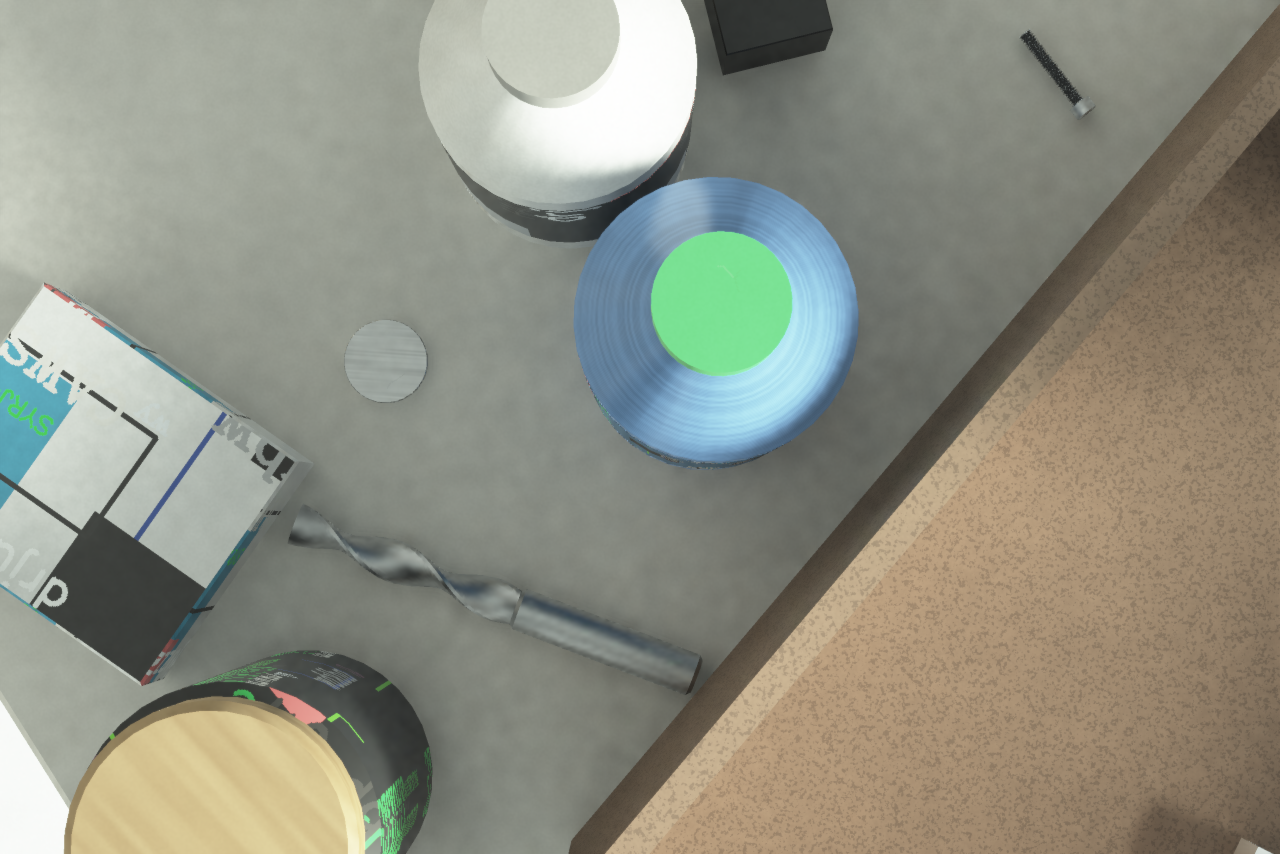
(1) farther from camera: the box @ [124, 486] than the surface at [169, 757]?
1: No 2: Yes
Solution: 2
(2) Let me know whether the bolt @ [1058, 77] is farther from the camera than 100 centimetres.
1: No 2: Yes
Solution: 1
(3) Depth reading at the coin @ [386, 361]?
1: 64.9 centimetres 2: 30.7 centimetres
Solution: 1
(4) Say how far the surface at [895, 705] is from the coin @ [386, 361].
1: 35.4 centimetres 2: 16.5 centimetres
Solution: 2
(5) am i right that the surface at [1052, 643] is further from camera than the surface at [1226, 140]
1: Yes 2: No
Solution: 1
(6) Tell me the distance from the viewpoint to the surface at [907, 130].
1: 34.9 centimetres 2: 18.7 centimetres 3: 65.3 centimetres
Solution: 3
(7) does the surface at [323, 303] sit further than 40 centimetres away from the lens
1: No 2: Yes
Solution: 2
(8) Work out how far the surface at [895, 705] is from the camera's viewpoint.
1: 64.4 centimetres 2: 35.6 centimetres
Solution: 1
